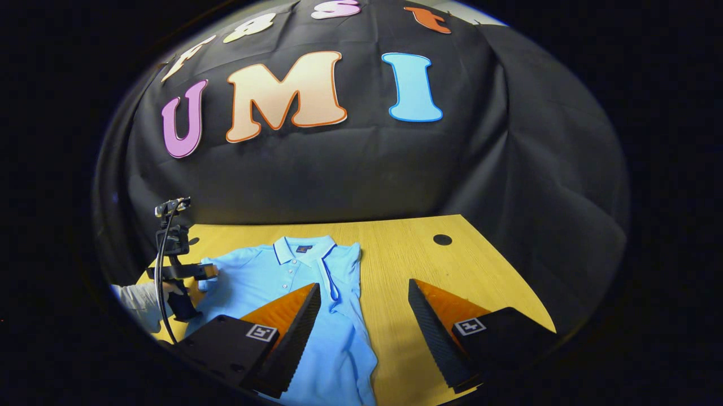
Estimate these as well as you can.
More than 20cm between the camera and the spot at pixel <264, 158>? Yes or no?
yes
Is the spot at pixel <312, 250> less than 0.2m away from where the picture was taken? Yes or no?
no
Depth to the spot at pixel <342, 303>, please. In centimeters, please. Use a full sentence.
Seen from the camera, the spot at pixel <342, 303> lies at a depth of 28.2cm.
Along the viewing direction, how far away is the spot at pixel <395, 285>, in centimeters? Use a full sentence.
Along the camera's viewing axis, the spot at pixel <395, 285> is 33.3cm out.
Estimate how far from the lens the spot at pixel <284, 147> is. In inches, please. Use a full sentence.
The spot at pixel <284, 147> sits 17.3in from the camera.
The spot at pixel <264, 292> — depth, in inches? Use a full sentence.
The spot at pixel <264, 292> is at a depth of 11.8in.
